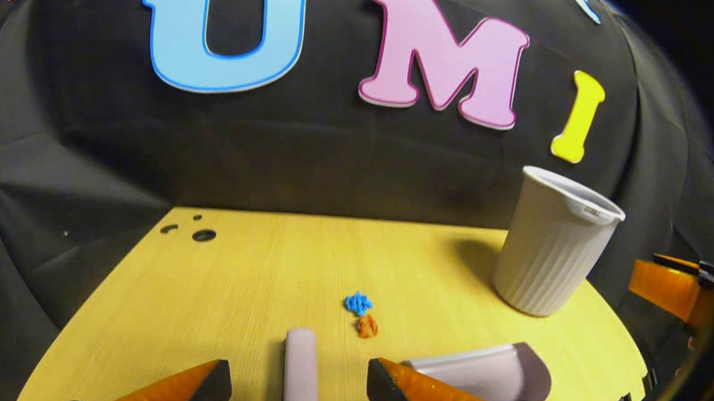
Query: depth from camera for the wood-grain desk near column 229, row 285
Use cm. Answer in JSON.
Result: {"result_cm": 41.6}
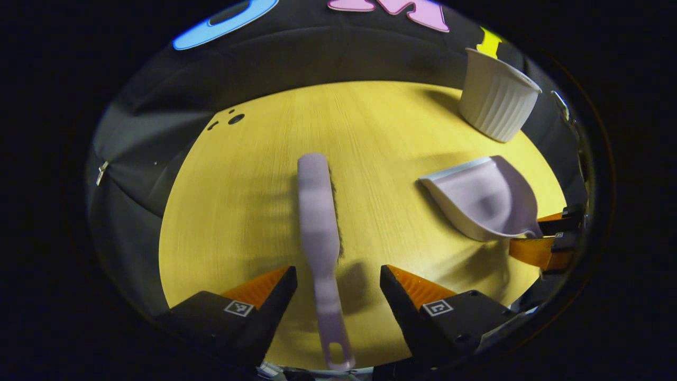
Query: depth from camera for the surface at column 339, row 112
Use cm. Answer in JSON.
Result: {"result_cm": 31.8}
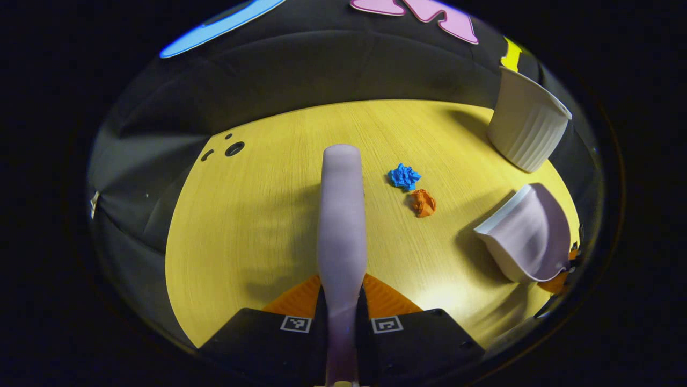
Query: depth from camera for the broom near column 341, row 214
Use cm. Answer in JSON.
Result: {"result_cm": 11.4}
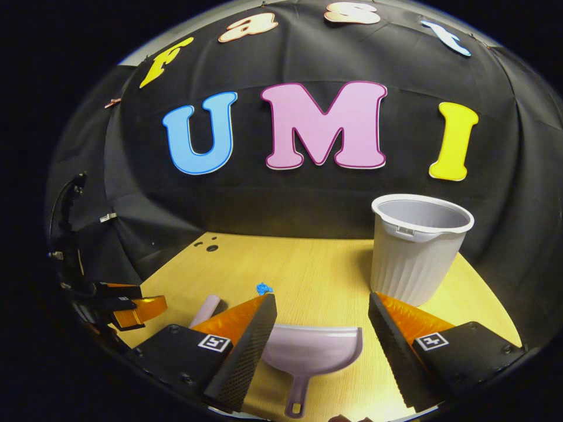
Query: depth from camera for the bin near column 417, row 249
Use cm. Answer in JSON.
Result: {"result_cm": 25.1}
